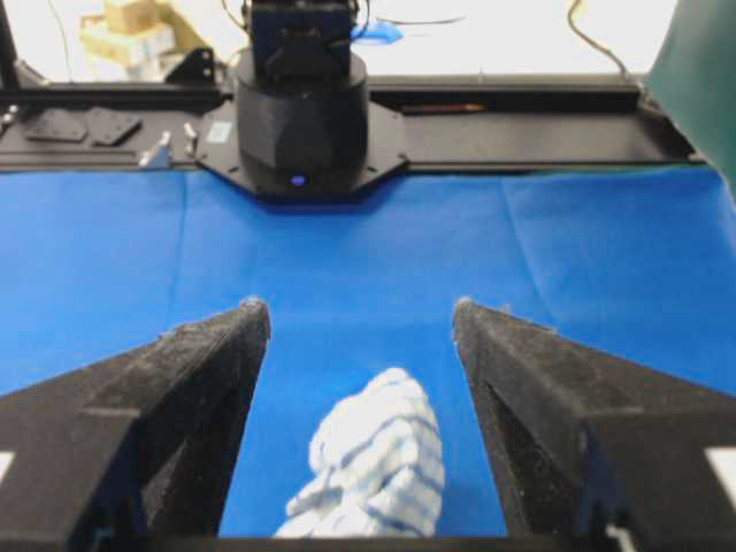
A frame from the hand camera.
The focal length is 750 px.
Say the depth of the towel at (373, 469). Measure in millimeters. Around 350 mm
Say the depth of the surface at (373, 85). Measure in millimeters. Around 837 mm
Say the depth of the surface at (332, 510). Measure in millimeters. Around 366 mm
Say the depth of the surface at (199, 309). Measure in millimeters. Around 566 mm
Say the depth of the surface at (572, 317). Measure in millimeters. Around 576 mm
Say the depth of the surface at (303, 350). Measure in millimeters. Around 541 mm
